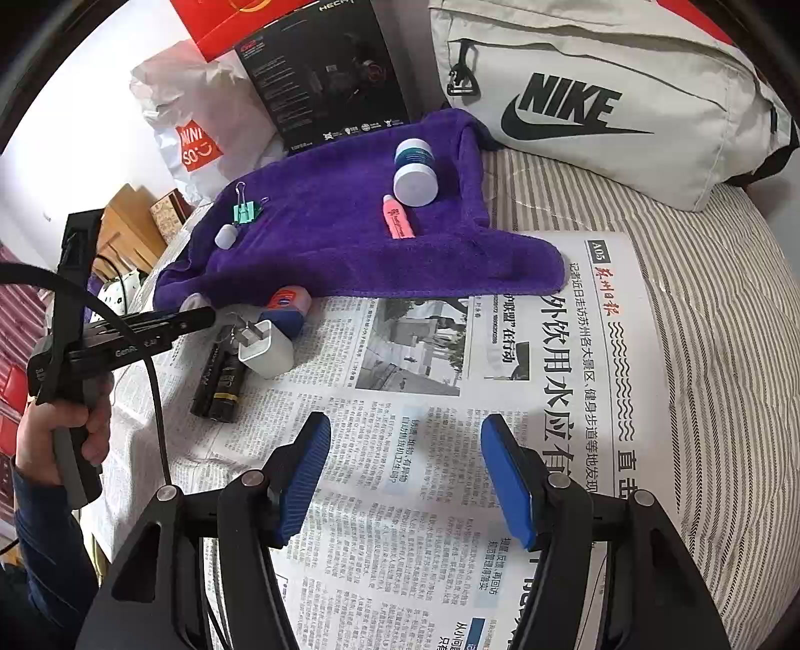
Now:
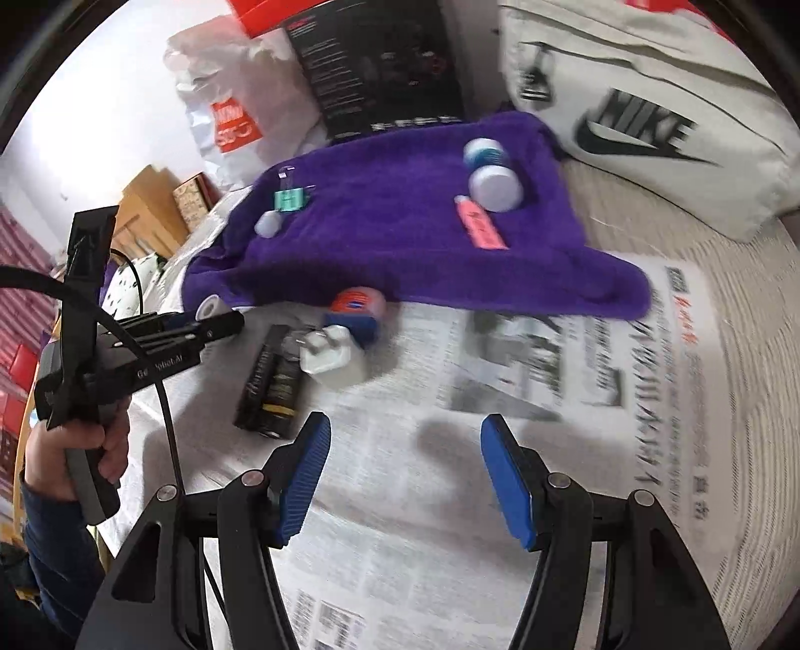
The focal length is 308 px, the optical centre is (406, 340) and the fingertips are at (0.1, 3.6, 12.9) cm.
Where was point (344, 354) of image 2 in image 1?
[267, 343]
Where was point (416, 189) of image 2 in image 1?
[353, 193]
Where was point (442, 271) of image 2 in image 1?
[356, 264]
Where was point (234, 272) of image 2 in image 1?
[195, 282]
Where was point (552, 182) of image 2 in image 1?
[468, 172]
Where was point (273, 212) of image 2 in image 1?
[230, 225]
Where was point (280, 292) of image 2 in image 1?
[233, 296]
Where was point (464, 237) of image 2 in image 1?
[385, 233]
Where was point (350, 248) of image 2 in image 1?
[290, 253]
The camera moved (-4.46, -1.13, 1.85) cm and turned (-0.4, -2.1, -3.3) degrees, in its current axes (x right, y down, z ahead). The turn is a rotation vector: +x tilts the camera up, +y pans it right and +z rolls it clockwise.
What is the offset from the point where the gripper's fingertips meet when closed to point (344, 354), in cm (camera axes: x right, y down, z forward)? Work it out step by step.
In image 1: (267, 343)
Lens distortion: too large to triangulate
Depth by eye ≈ 16.0 cm
Right of the camera = (x - centre x) · depth / focal length = (344 - 406) · 16.0 / 308 = -3.2 cm
Down from the camera = (y - centre y) · depth / focal length = (354 - 340) · 16.0 / 308 = 0.7 cm
Offset = (right, down, depth) - fingertips = (-3.2, 0.7, 16.0) - (0.1, 3.6, 12.9) = (-3.3, -2.9, 3.1) cm
If I closed now, would that point be between the fingertips? no
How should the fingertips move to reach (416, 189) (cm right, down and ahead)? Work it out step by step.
In image 1: (353, 193)
Lens distortion: too large to triangulate
Depth by eye ≈ 26.3 cm
Right of the camera ≈ 1.0 cm
Down from the camera ≈ -14.1 cm
Offset = (right, down, depth) - fingertips = (1.0, -14.1, 26.3) - (0.1, 3.6, 12.9) = (0.9, -17.7, 13.4) cm
If I closed now, would that point be between the fingertips? no
